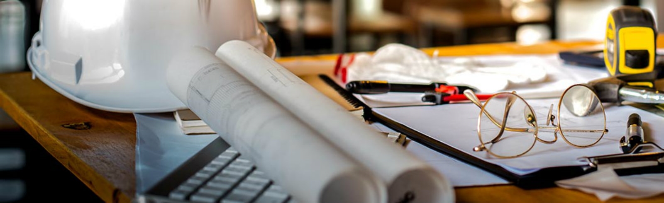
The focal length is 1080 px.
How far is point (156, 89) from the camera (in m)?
1.019
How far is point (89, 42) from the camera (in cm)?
102.5
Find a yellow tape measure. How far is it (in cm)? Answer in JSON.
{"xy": [630, 41], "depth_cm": 118.0}
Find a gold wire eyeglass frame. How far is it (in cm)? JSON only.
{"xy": [530, 121], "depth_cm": 96.1}
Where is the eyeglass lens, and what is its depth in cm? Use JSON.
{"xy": [581, 117], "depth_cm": 101.0}
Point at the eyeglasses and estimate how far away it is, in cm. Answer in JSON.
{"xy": [523, 126], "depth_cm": 96.3}
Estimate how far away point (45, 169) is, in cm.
168.0
